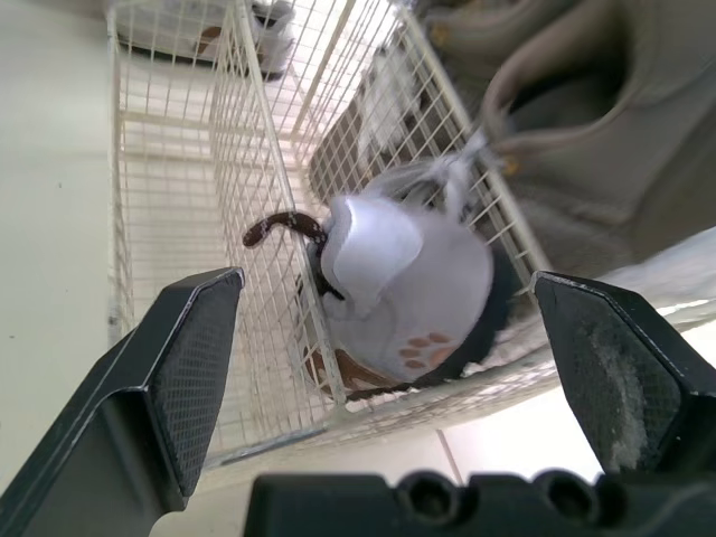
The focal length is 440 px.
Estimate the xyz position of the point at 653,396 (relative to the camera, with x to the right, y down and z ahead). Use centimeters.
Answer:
(4.4, 1.9, 6.4)

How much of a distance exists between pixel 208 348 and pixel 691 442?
3.05 inches

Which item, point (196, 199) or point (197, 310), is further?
point (196, 199)

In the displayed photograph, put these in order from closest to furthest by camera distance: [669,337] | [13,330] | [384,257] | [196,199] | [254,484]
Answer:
[254,484], [669,337], [384,257], [13,330], [196,199]

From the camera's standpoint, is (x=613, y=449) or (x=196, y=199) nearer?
(x=613, y=449)

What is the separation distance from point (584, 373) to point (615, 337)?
0.040 feet

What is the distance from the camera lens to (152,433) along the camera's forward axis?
2.42 inches

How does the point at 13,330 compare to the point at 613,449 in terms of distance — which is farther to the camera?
the point at 13,330

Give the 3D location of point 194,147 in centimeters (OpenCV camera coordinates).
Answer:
(-13.5, -9.9, 35.2)

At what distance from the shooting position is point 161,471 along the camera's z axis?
66 mm

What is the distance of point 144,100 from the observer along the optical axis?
14.16 inches

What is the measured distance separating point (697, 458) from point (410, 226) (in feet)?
0.367

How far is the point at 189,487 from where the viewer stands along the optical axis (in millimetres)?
70

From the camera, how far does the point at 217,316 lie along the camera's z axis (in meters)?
0.086

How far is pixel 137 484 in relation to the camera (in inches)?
2.45

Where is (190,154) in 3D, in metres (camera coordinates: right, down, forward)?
(-0.136, -0.091, 0.348)

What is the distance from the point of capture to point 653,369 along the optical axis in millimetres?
64

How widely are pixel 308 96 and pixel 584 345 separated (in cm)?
32.3

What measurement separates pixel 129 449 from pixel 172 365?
0.49 inches

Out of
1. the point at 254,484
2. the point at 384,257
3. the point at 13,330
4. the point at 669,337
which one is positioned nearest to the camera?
the point at 254,484

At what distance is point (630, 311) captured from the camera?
0.072 meters

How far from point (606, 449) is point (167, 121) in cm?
37.5

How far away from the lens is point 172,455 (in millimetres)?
65
